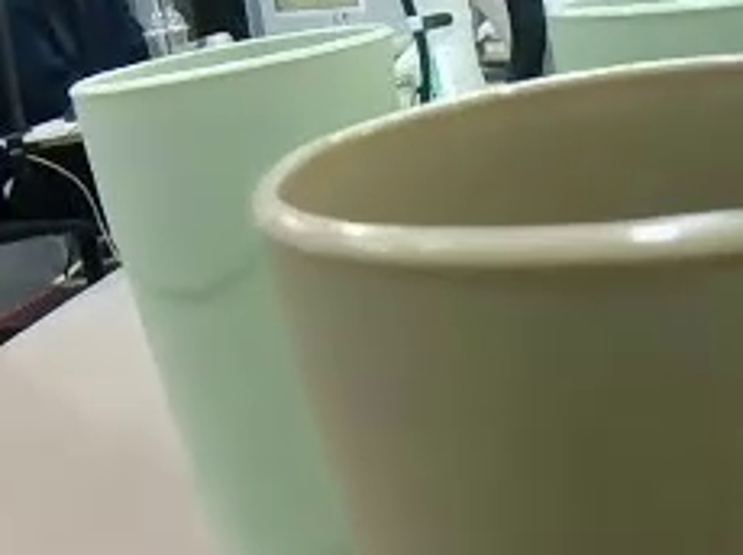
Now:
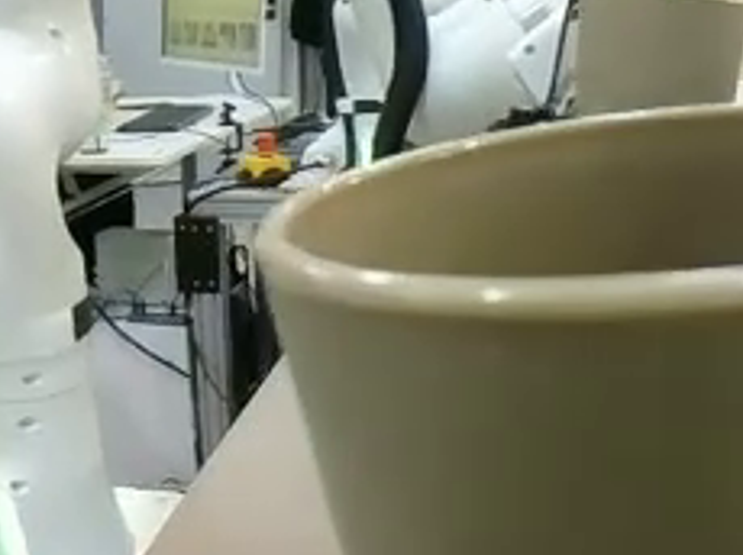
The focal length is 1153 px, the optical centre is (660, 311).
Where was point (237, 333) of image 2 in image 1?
hidden
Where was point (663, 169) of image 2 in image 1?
moved
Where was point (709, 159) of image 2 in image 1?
moved
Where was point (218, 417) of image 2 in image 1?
hidden
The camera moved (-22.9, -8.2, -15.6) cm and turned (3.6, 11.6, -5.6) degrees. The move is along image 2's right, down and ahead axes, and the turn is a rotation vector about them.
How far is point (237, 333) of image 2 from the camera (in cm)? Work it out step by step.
Match in image 1: hidden, so can't triangulate
Depth by eye ≈ 249.0 cm
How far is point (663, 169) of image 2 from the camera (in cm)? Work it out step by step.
Match in image 1: it moved, so can't triangulate
Depth by eye ≈ 12.9 cm
